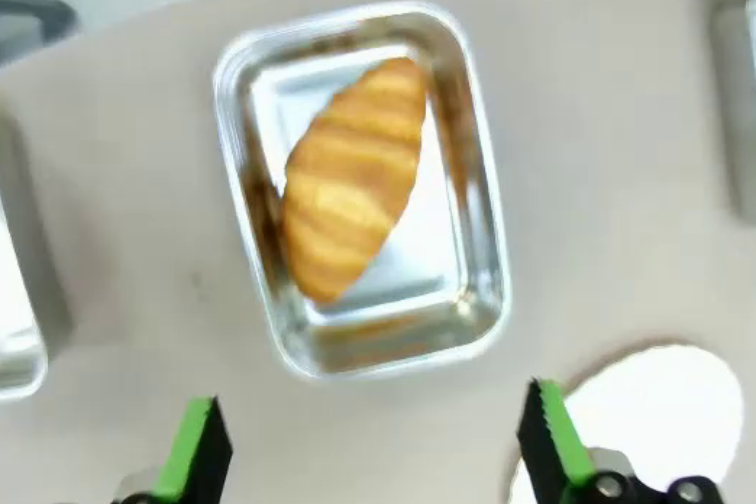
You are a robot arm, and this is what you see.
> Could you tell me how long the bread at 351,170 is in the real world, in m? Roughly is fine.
Approximately 0.13 m.
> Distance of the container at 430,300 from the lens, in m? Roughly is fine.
Approximately 0.32 m.
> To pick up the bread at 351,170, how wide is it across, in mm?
Approximately 65 mm.
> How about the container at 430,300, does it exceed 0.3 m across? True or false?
False.
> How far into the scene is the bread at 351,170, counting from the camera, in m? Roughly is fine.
Approximately 0.26 m.
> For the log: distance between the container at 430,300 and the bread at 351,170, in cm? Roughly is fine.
Approximately 11 cm.
